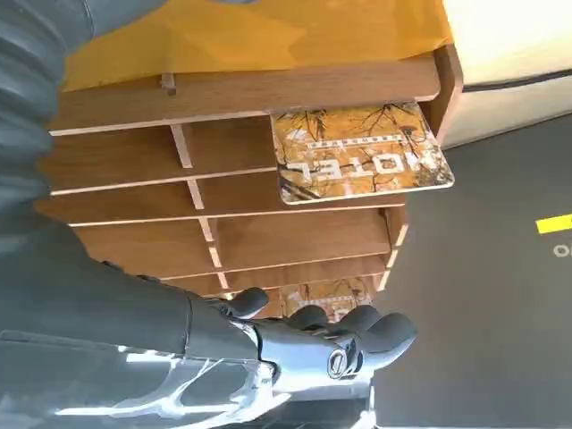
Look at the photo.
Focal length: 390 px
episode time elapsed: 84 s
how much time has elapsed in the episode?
84 s have elapsed.
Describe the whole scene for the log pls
A dark grey robotic hand reaches in from the left in front of a wooden unit with several compartments. A printed orange and white piece reading MOTEL sticks out of it, and a similar print is partly hidden behind the fingers. A plain grey area with a yellow mark is on the right.
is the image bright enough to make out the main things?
Yes, it's lit well enough to see the main things clearly, though there are bright reflections on the shiny grey parts.
Tell me how far into the scene the spot at (524, 147) sits, measured from the camera. Answer in a sentence.
From the viewpoint of this photo, the spot at (524, 147) is 32.6 cm away.
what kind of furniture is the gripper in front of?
Wooden shelving with several compartments
